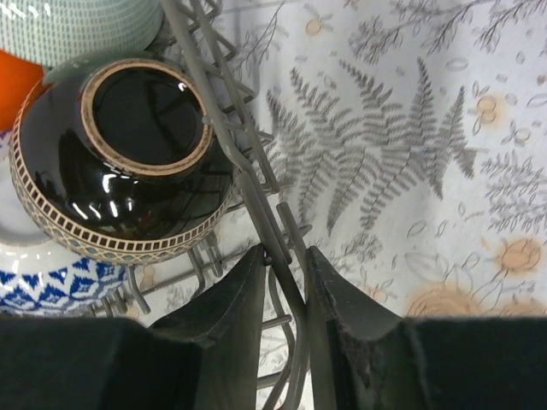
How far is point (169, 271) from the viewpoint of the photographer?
261mm

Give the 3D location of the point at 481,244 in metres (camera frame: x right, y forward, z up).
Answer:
(0.116, 0.200, -0.022)

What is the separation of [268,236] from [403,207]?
107mm

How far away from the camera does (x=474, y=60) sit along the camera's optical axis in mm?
193

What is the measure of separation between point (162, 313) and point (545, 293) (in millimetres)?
240

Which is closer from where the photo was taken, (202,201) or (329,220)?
(202,201)

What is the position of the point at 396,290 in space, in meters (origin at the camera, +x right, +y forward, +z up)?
(0.073, 0.216, -0.051)

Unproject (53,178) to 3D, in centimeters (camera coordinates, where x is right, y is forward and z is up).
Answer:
(-8.8, 14.9, 1.0)

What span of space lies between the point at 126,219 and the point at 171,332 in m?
0.10

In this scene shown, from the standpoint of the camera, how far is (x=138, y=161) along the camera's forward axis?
5.90 inches

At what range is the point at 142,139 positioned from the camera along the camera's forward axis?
15.1 cm

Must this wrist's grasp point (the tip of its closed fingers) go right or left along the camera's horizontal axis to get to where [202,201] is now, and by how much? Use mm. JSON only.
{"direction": "left", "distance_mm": 36}

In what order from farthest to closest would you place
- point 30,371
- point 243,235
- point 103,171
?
point 243,235 > point 103,171 > point 30,371

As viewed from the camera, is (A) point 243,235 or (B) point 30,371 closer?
(B) point 30,371

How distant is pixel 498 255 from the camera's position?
0.649 ft

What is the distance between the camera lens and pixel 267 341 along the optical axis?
244 mm

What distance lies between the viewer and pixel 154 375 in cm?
3.7

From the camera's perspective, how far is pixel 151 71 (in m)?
0.16

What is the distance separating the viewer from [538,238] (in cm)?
19.1

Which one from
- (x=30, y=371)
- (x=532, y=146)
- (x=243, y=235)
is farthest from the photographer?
(x=243, y=235)

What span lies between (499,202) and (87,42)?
234 mm

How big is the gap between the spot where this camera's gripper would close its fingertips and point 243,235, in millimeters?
96

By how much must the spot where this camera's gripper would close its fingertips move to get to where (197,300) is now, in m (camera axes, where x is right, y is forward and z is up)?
(-0.023, -0.059, -0.003)

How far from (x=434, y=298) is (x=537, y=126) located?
10.8 centimetres

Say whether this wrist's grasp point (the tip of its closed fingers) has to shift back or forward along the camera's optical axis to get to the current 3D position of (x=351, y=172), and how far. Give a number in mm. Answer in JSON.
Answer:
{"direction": "forward", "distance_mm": 69}

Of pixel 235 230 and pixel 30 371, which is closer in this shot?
pixel 30 371

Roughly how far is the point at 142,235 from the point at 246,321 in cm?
9.5
